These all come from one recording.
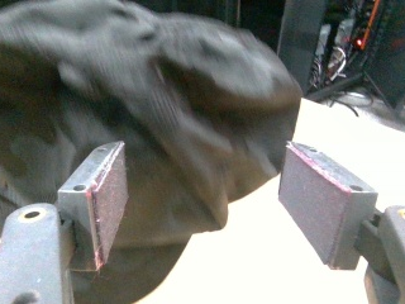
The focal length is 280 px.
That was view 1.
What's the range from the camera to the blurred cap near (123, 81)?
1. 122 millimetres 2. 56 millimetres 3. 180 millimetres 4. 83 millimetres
1
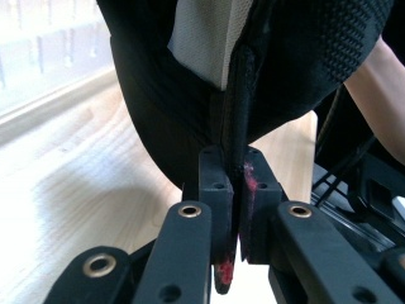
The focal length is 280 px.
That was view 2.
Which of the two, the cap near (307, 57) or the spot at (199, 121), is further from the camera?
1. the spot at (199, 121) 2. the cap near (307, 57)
1
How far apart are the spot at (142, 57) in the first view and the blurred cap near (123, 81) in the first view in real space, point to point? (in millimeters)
17 millimetres
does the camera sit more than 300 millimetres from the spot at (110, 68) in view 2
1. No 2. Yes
2
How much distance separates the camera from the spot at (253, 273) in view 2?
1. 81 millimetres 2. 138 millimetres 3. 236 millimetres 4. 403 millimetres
3
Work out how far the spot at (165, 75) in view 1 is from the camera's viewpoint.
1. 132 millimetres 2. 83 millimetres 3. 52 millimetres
1
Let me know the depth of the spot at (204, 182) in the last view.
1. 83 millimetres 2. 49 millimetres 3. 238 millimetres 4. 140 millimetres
1
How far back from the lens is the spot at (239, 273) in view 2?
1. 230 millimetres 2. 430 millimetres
1
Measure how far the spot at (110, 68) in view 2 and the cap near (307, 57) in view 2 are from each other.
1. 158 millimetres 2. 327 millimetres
2
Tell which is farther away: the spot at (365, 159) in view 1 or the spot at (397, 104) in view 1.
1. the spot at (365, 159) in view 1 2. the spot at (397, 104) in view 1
2
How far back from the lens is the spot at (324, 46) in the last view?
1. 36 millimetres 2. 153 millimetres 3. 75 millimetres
3
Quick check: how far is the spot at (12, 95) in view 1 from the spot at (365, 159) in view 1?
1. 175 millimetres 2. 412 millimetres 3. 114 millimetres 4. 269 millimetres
2
